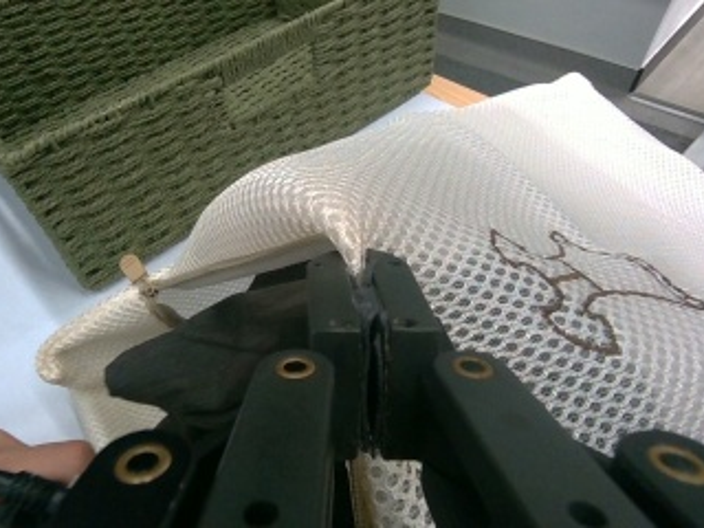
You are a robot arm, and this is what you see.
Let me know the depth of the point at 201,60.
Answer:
Roughly 0.531 m from the viewpoint.
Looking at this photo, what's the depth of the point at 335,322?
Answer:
Looks like 0.082 m.
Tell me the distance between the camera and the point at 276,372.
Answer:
Roughly 0.070 m from the viewpoint.
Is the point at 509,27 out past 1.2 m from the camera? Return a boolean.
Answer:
True
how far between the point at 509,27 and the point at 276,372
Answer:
approx 1.901 m
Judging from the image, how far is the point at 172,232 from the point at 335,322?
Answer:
My estimate is 0.300 m.
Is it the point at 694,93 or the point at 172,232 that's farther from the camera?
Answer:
The point at 694,93 is more distant.
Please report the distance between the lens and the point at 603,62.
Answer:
Depth: 1.557 m.
